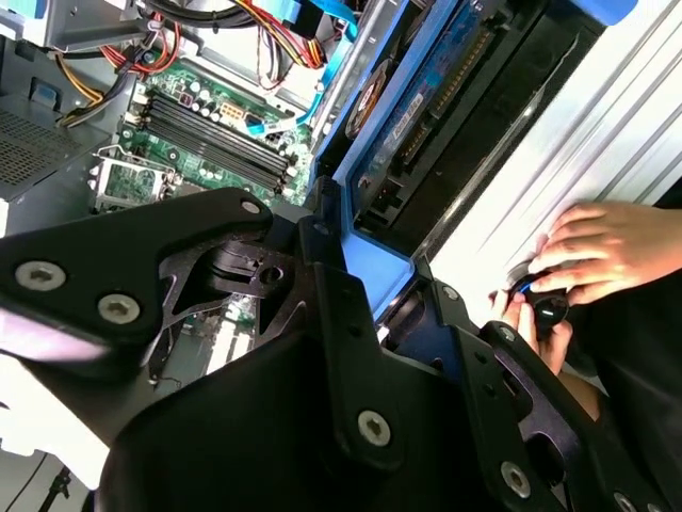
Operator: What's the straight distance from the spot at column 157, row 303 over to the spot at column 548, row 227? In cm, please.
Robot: It comes to 47.8 cm.
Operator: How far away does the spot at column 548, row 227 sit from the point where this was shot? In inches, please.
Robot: That's 18.4 in.
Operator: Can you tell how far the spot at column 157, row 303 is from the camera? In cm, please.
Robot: Around 7.1 cm.
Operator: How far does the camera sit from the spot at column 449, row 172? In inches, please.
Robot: Around 5.2 in.
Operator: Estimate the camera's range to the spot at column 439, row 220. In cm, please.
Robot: About 13.8 cm from the camera.
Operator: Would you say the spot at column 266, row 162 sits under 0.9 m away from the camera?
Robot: yep
